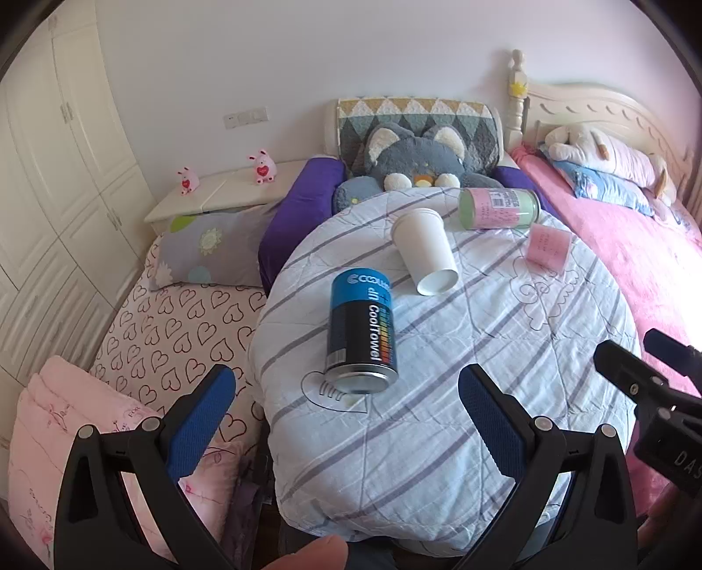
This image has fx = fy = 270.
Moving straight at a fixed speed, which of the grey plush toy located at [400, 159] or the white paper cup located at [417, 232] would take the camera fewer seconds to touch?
the white paper cup
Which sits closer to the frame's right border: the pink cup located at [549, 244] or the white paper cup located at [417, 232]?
the pink cup
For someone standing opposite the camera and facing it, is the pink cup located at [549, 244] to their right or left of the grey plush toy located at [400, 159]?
left
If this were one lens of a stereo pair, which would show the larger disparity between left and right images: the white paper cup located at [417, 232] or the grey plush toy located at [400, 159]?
the white paper cup
